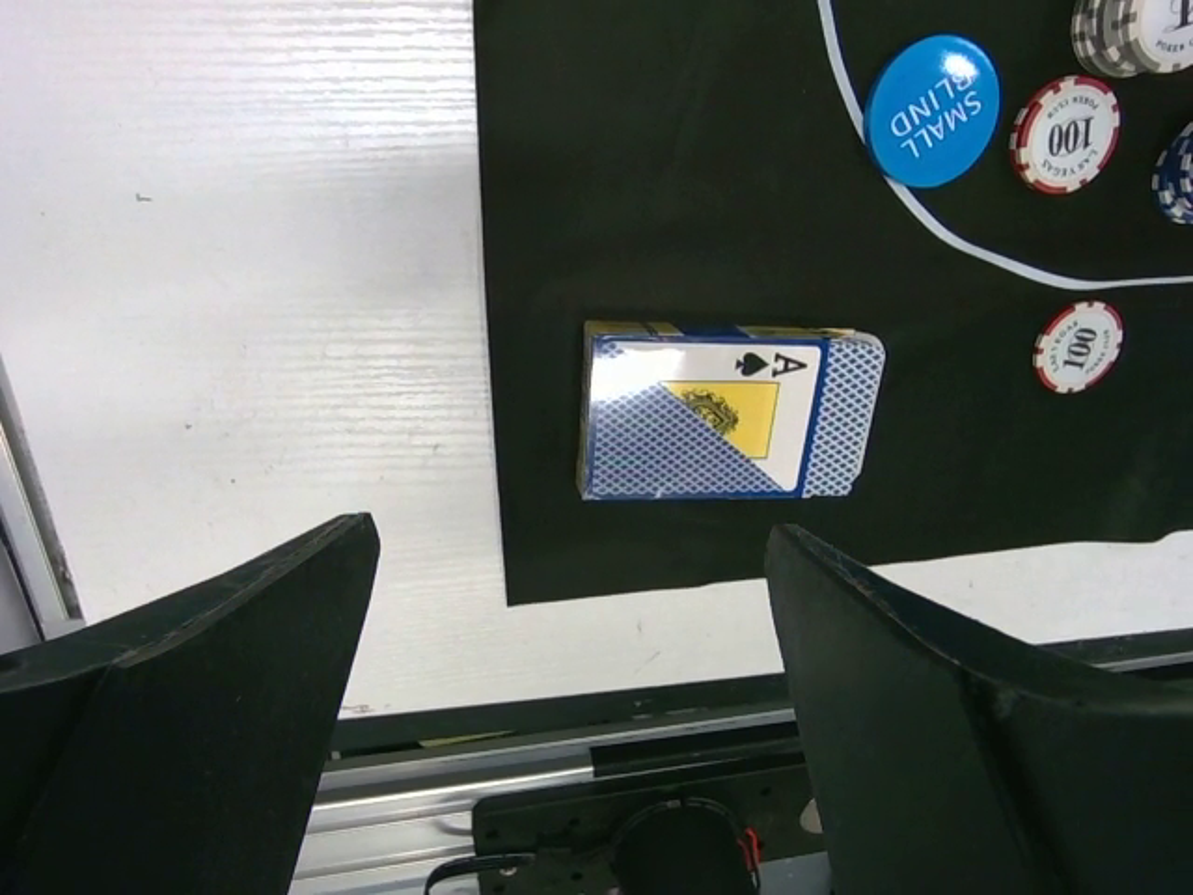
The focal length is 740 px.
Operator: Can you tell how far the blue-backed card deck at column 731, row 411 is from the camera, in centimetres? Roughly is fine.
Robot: approximately 28 centimetres
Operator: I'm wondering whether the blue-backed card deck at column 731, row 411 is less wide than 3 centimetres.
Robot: no
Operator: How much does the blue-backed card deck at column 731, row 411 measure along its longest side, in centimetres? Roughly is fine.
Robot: approximately 12 centimetres
